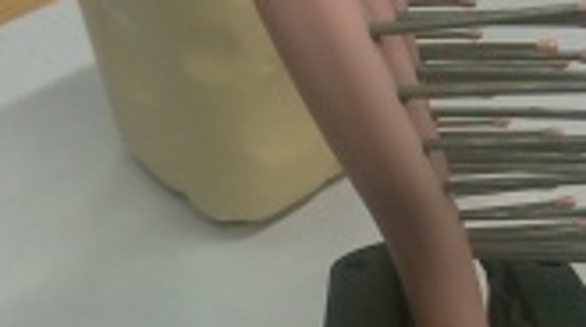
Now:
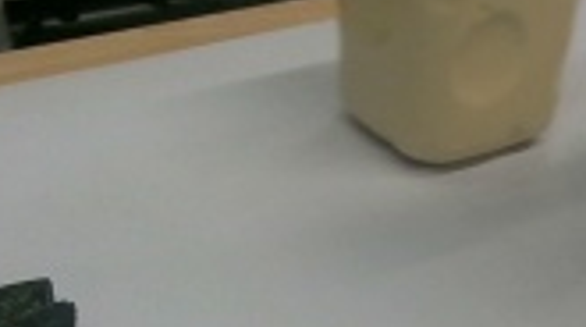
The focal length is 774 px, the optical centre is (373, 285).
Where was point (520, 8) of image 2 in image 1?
hidden
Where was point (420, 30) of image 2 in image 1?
[196, 96]
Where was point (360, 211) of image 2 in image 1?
[167, 315]
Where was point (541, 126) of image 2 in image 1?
hidden
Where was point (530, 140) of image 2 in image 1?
hidden
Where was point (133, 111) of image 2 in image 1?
out of view
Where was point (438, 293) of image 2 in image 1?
out of view
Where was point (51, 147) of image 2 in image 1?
out of view
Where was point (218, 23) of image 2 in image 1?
out of view
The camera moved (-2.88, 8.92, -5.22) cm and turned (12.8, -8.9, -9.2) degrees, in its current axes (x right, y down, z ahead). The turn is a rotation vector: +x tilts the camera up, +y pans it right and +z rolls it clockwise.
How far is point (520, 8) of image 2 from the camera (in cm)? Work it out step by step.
Same point in image 1: hidden, so can't triangulate
Depth ≈ 29.9 cm
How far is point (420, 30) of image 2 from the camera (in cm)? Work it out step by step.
Same point in image 1: (196, 96)
Lens distortion: small
With the camera's turn undone = (196, 96) rotated by (-12.8, 8.9, 9.2) degrees = (340, 259)
Shift in y = 259 - 30 = 229 px
Pixels from centre = 259 - 285 = -26 px
Depth = (focal length * move down - pixels from centre * move ahead) / shift = (774 * 8.92 - (-26) * (-5.22)) / 229 = (6904.08 - 135.72) / 229 = 6768.36 / 229 = 29.6 cm
